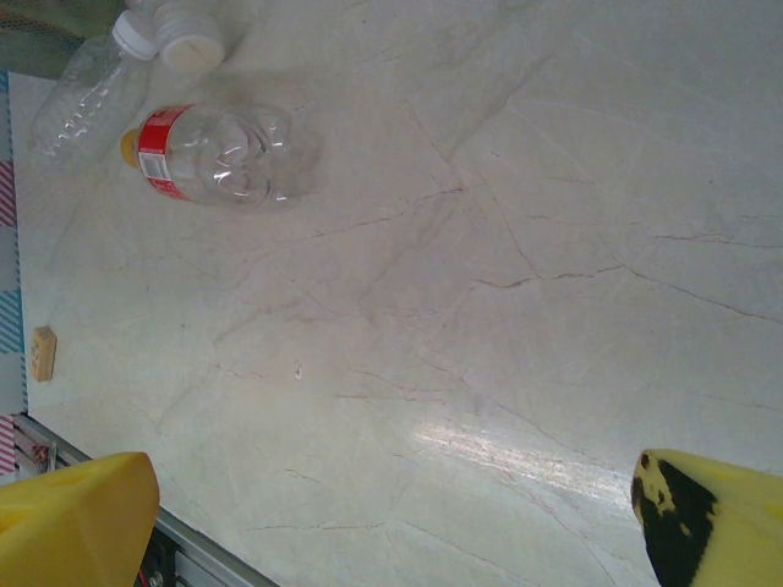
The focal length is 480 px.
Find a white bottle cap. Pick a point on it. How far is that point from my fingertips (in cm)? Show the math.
Where the fingertips would meet: at (393, 476), depth ≈ 9.3 cm
White bottle cap: at (189, 37), depth ≈ 29.2 cm
Forward = object depth − fingertip depth = 29.2 − 9.3 = 19.9 cm
Right of the fingertips ≈ -12.2 cm
Down from the fingertips ≈ -19.3 cm
Straight-line distance = √(forward² + right² + down²) = √(19.9² + (-12.2)² + (-19.3)²) = 30.3 cm
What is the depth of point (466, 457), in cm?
24.6
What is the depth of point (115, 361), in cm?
47.1
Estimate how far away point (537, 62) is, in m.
0.209
